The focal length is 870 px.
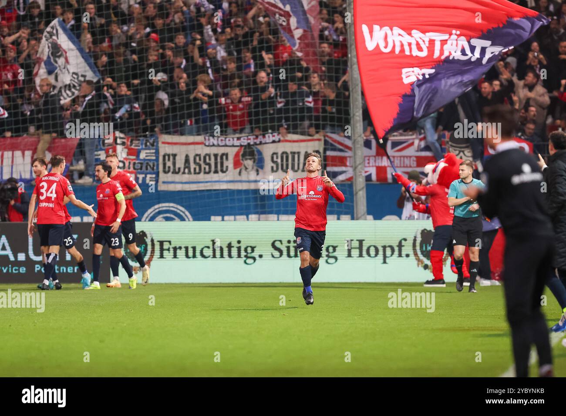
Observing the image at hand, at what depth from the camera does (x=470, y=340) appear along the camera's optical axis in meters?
7.53

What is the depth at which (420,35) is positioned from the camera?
1603 cm

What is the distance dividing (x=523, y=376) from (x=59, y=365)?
3.23m

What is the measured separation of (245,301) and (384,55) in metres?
5.77

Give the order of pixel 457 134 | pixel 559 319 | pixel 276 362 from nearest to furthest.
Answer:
pixel 276 362 → pixel 559 319 → pixel 457 134

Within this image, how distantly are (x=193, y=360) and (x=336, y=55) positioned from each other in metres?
14.3

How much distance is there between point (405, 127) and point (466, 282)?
9.90 feet

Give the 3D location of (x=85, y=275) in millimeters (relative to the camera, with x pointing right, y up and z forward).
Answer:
(-3368, -1145, 14797)

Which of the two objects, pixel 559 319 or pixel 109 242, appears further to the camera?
pixel 109 242

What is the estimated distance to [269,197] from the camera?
1795 centimetres

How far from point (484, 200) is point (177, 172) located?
13372 millimetres

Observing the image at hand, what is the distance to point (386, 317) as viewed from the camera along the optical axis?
9.61m

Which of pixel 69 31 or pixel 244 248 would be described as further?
pixel 69 31

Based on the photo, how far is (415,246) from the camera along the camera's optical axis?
53.7 feet

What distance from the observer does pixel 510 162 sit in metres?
5.04

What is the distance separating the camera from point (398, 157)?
18.1 metres

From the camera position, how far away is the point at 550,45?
1922cm

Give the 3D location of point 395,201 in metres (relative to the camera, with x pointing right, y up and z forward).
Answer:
(2.30, 0.13, 17.78)

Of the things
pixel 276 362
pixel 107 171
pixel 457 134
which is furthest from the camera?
pixel 457 134

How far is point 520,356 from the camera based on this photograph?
5008 millimetres

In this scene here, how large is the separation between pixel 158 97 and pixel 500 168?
1538 centimetres

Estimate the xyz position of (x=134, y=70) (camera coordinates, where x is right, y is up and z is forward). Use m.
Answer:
(-3.45, 3.19, 20.22)

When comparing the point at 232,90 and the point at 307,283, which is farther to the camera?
the point at 232,90
